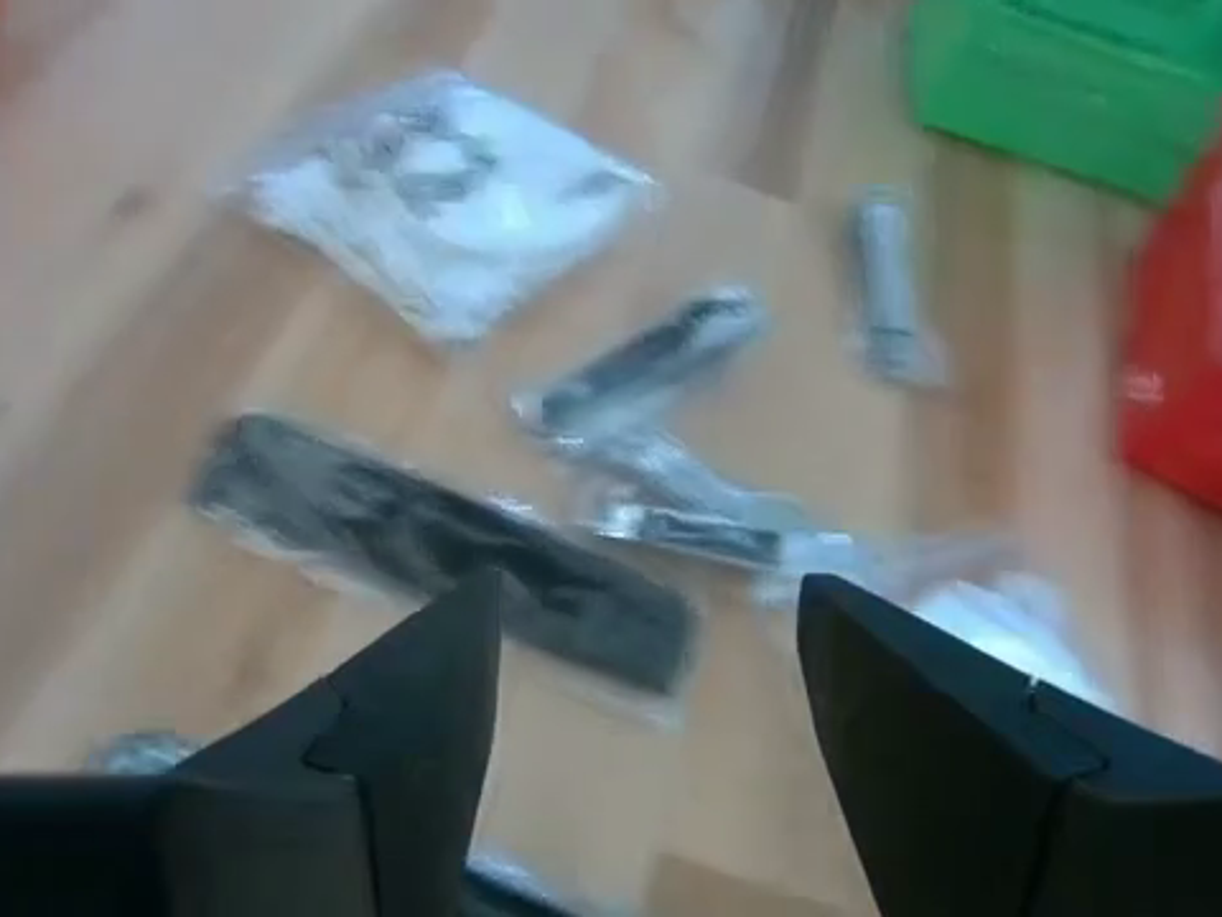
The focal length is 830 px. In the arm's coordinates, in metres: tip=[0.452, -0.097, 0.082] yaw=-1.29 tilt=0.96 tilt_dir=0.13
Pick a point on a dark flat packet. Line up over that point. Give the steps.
Dark flat packet: pixel (444, 546)
Where the gripper would land: (547, 775)
Offset right in the image: about -0.028 m
Offset up in the image: about 0.052 m
Image right, in the arm's axes = (cos(yaw), sin(yaw)) = (cos(-1.29), sin(-1.29)) = (0.277, -0.961)
Image up, in the arm's axes = (-sin(yaw), cos(yaw)) = (0.961, 0.277)
Move = offset right * image right + offset up * image up = -0.028 * (0.277, -0.961) + 0.052 * (0.961, 0.277) = (0.042, 0.041) m
New position = tip + move = (0.452, -0.097) + (0.042, 0.041) = (0.494, -0.056) m
Distance to move = sqrt(0.042^2 + 0.041^2) = 0.059 m
Lined up before the move (within 0.02 m)? 0.059 >= 0.02, so no
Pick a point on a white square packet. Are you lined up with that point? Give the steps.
White square packet: pixel (444, 169)
Where the gripper would land: (547, 775)
Offset right in the image: about -0.041 m
Offset up in the image: about 0.165 m
Image right, in the arm's axes = (cos(yaw), sin(yaw)) = (cos(-1.29), sin(-1.29)) = (0.277, -0.961)
Image up, in the arm's axes = (-sin(yaw), cos(yaw)) = (0.961, 0.277)
Move = offset right * image right + offset up * image up = -0.041 * (0.277, -0.961) + 0.165 * (0.961, 0.277) = (0.147, 0.085) m
New position = tip + move = (0.452, -0.097) + (0.147, 0.085) = (0.599, -0.012) m
Distance to move = sqrt(0.147^2 + 0.085^2) = 0.170 m
Lined up (within 0.02 m)? 0.170 >= 0.02, so no
